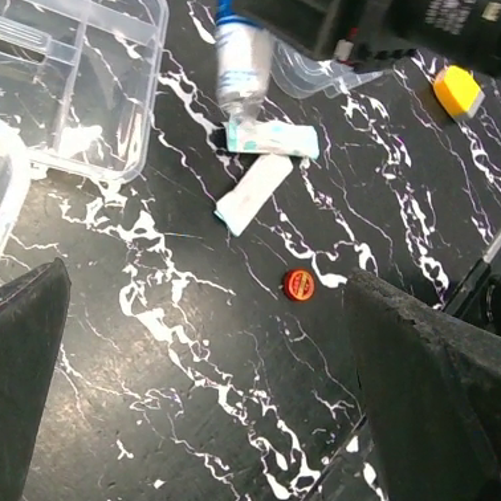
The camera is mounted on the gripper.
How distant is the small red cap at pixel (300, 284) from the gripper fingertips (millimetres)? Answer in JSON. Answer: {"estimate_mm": 283}
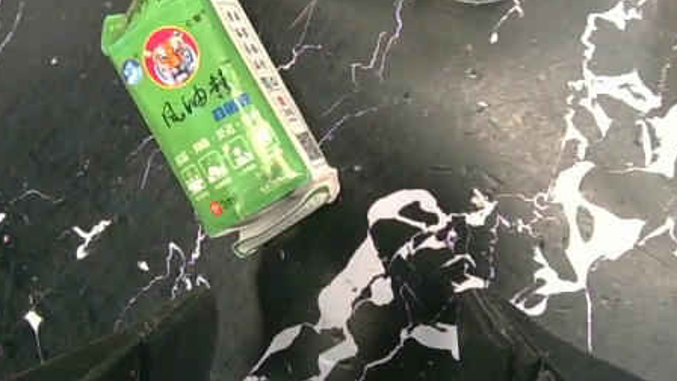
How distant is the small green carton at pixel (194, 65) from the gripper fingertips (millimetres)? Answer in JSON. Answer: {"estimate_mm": 68}
